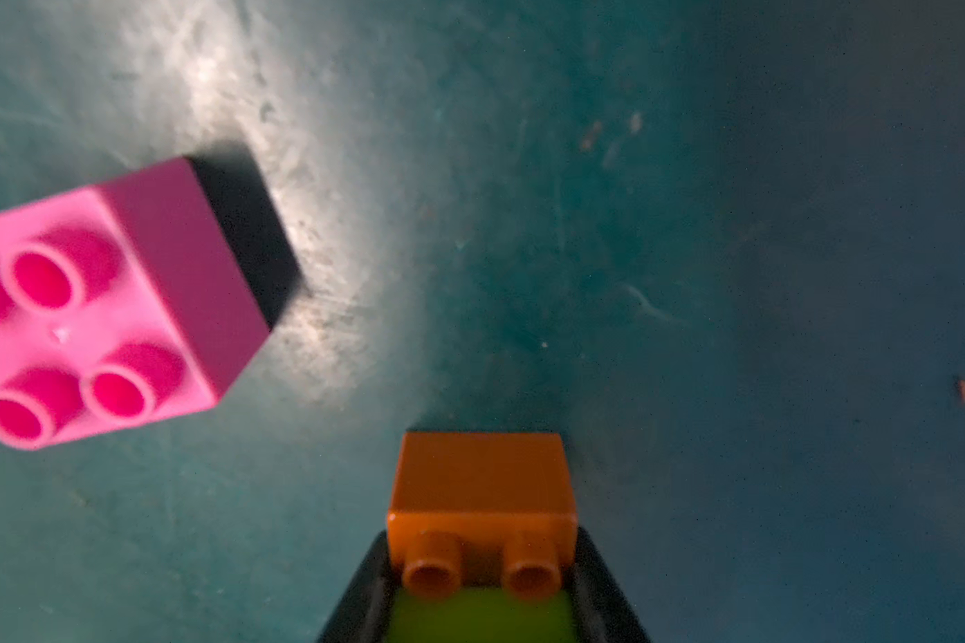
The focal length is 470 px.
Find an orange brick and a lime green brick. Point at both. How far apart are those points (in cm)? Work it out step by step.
Orange brick: pixel (478, 485), depth: about 7.9 cm
Lime green brick: pixel (481, 625), depth: about 7.1 cm
Gap across the image: about 1.7 cm
Depth gap = 7.9 - 7.1 = 0.8 cm
Distance = sqrt(gap across the image^2 + depth gap^2) = sqrt(1.7^2 + 0.8^2) = 1.9 cm
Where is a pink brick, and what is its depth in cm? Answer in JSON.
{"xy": [94, 298], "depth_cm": 5.9}
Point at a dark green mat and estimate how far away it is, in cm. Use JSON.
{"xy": [811, 197], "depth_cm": 7.4}
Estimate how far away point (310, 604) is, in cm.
11.6
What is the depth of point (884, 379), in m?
0.087
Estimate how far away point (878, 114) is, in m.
0.069
